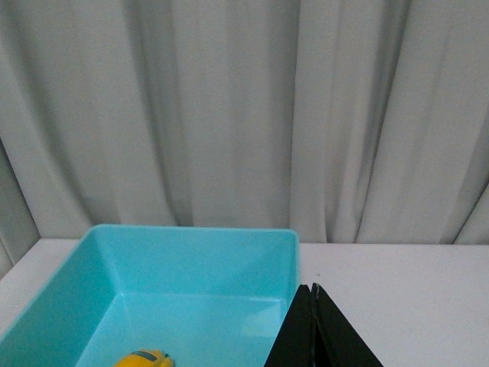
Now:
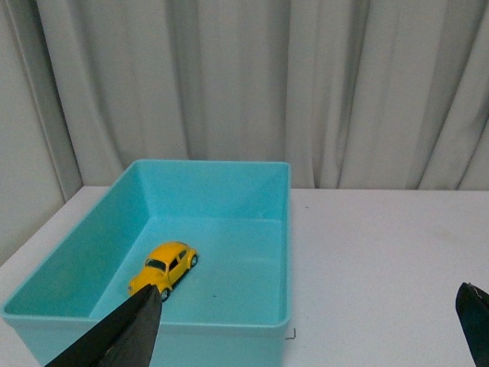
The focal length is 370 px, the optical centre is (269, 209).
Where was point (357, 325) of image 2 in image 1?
hidden
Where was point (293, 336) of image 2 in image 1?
out of view
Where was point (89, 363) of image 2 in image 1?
on the gripper
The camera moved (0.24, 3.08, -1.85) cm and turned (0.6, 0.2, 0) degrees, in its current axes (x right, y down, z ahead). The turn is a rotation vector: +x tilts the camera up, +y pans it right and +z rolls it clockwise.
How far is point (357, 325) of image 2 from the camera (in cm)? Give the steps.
Same point in image 1: hidden, so can't triangulate
Depth by eye ≈ 41.9 cm
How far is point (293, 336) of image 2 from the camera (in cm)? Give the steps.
Same point in image 1: out of view, so can't triangulate
Depth by eye ≈ 40.5 cm
